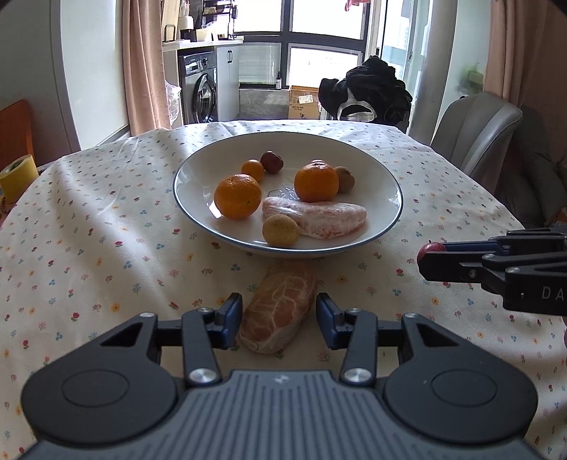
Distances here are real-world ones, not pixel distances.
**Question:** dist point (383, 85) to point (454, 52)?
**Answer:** 43.2 cm

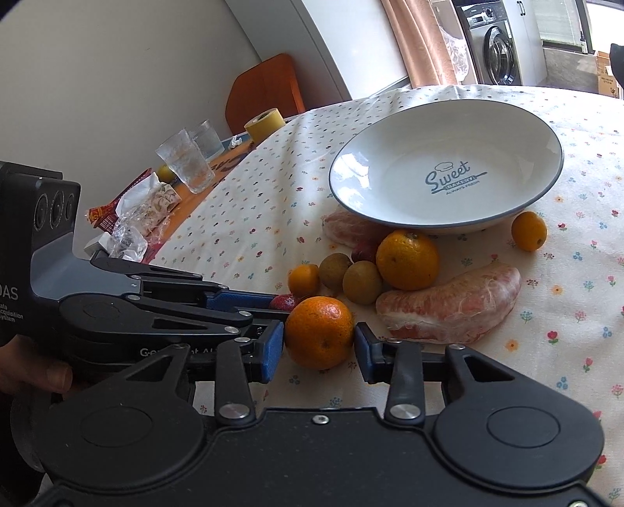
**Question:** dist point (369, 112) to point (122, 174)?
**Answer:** 117.1 cm

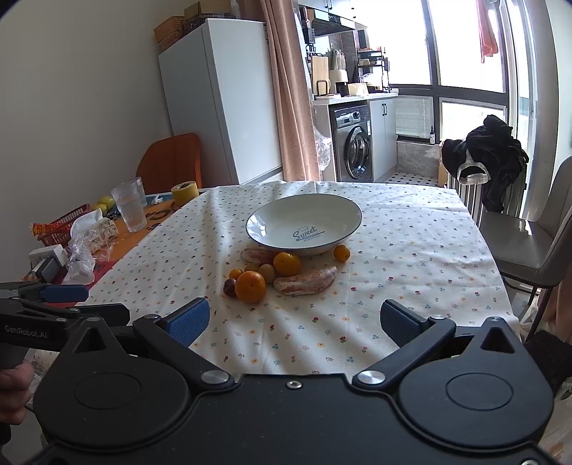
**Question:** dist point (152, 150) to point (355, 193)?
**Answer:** 123.7 cm

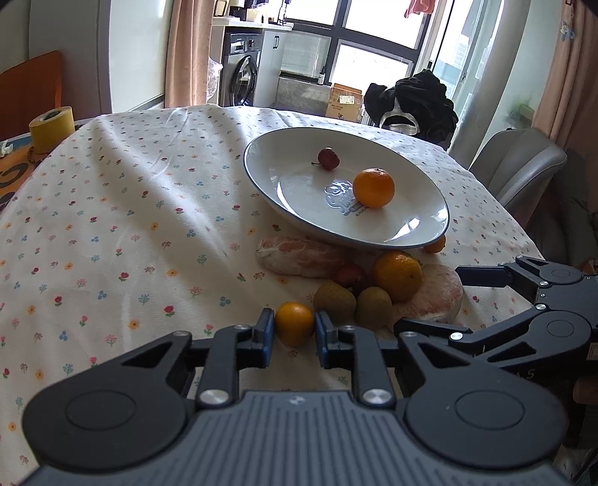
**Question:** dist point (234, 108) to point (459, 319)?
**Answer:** 42.5 cm

